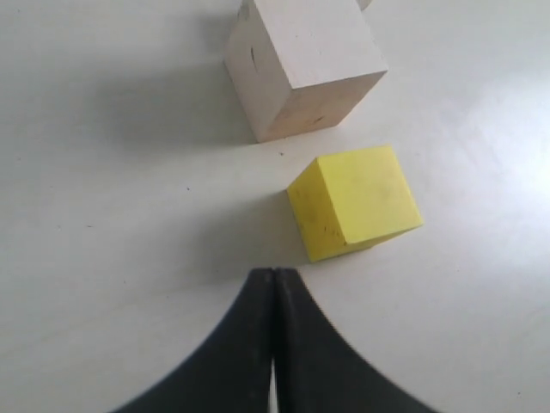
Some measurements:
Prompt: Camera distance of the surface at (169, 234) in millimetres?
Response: approx. 287 millimeters

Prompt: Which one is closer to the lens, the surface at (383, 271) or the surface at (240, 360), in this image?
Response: the surface at (240, 360)

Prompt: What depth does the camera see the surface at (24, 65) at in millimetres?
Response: approx. 299 millimeters

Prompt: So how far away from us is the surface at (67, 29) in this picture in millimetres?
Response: approx. 319 millimeters

